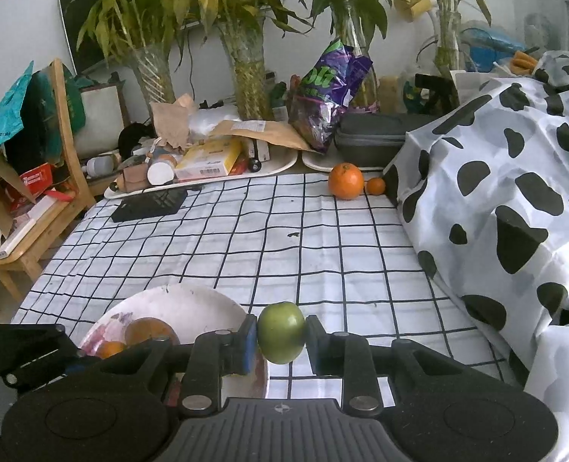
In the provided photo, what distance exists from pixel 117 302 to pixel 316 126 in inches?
16.58

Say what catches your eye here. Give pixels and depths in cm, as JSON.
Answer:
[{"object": "desk", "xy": [285, 232], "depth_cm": 36.7}, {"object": "purple bag", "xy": [331, 95], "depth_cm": 46.3}, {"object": "cow-spotted cloth", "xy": [513, 178], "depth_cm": 25.4}, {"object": "grey case", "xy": [376, 141], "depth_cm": 40.5}, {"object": "green apple", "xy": [281, 332], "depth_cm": 12.7}, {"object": "wooden chair", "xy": [67, 136], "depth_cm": 72.7}]

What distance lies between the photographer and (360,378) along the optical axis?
6.4 centimetres

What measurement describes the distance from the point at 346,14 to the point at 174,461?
2.157 feet

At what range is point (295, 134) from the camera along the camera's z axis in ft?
1.68

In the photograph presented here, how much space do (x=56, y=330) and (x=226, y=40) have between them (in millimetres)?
567

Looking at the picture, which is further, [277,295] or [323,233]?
[323,233]

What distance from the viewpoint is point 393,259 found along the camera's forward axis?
30.0 cm

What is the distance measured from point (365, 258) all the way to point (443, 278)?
0.09 m

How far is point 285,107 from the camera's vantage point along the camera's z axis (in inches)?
33.38

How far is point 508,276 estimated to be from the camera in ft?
0.61

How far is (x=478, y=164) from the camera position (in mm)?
281

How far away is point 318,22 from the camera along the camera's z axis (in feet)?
2.81

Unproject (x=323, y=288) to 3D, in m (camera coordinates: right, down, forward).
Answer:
(0.040, 0.058, 0.283)

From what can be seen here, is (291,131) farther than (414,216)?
Yes

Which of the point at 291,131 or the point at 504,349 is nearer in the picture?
the point at 504,349

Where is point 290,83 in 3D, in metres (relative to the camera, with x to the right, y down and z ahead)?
(0.020, -0.532, 0.925)

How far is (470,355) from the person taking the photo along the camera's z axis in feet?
0.63
